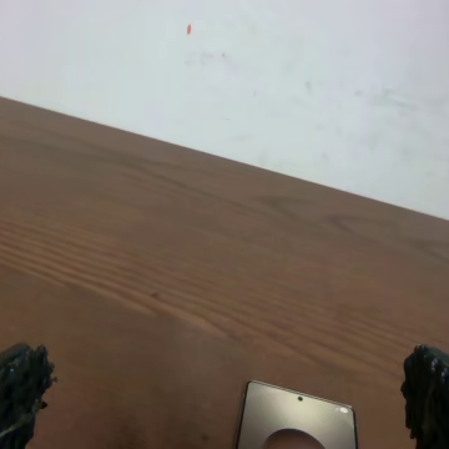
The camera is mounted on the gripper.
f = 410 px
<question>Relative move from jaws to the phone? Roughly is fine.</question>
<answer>The phone is 2 in to the right, 6 in down and 4 in forward.</answer>
